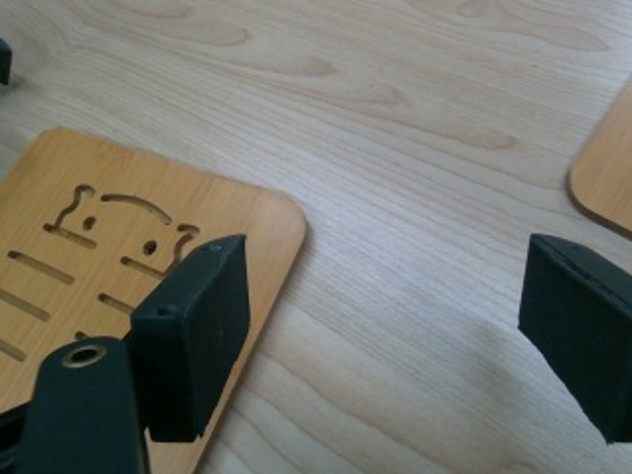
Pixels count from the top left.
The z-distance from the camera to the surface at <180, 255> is 16.3 cm.
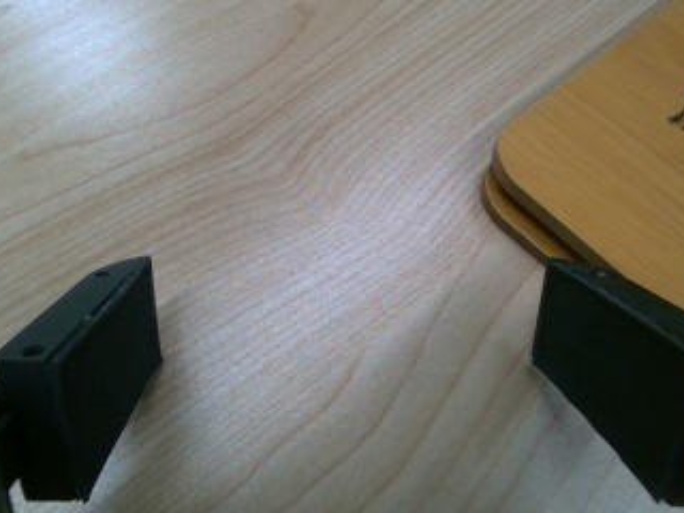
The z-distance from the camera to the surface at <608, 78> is 13.6 cm.
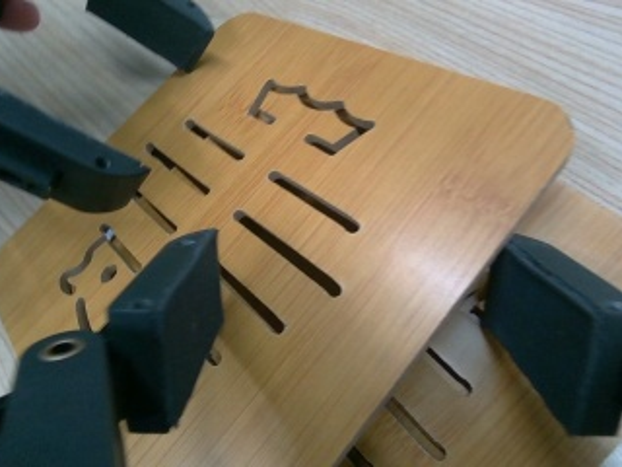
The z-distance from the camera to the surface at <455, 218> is 8.2 cm.
